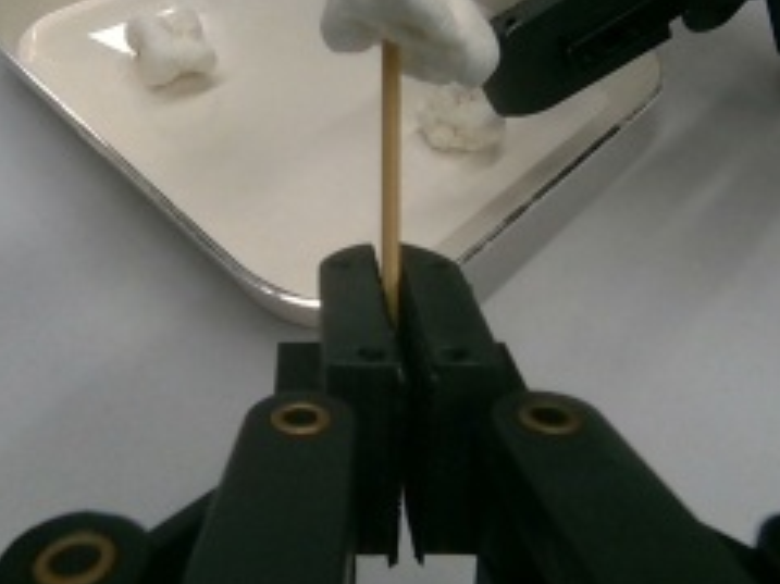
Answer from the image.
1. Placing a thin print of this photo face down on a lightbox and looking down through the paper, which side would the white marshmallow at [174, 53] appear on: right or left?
right
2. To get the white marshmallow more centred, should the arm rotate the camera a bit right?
no
